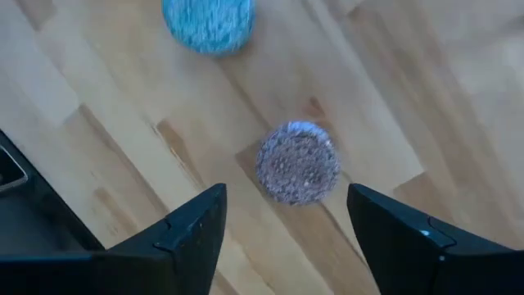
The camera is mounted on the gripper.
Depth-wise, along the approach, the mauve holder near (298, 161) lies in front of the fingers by 8.0 cm.
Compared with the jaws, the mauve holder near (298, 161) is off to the right.
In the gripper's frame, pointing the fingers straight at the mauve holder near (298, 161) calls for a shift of 1.2 cm to the right and 2.1 cm down.
